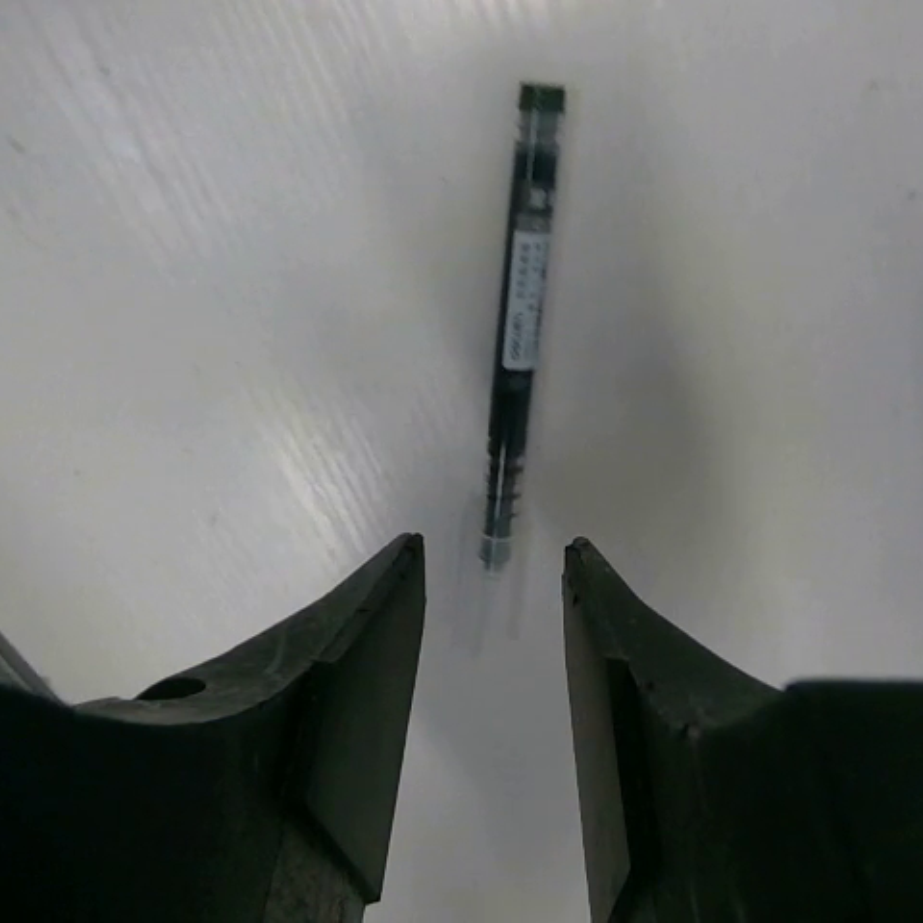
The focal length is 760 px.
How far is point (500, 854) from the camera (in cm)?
25.4
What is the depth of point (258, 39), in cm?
14.6
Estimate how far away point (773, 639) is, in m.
0.213
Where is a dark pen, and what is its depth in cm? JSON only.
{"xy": [531, 206], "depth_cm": 15.7}
